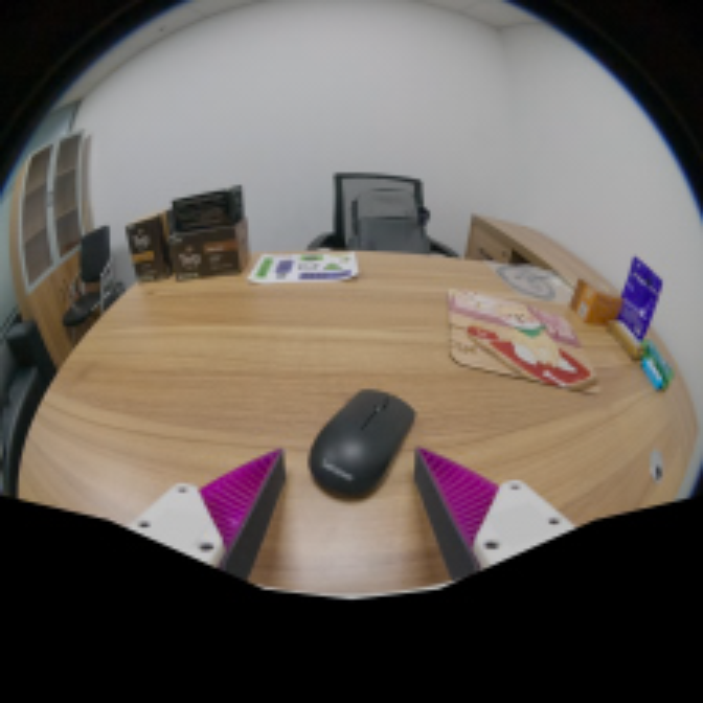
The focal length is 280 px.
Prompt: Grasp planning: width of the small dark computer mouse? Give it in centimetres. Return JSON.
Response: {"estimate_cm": 5.4}

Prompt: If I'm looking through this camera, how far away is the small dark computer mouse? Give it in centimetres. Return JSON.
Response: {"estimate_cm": 18.3}

